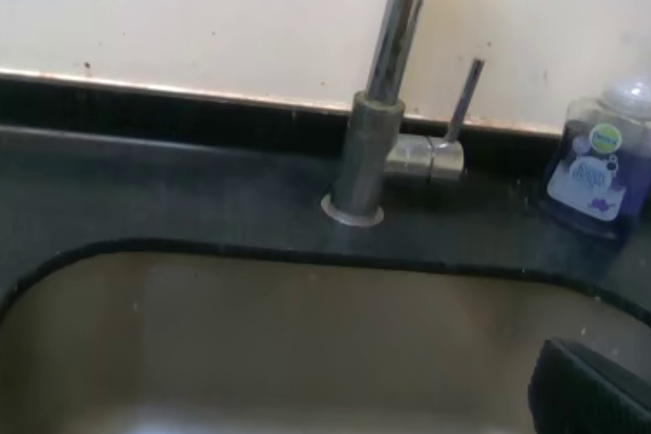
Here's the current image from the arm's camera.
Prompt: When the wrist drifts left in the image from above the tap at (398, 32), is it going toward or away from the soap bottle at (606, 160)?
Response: Away from

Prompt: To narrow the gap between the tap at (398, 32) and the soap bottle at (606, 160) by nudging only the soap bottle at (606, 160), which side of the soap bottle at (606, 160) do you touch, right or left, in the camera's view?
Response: Right

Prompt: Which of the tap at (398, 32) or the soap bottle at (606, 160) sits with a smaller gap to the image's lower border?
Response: The soap bottle

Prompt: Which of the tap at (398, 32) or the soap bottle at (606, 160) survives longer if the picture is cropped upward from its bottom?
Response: The tap

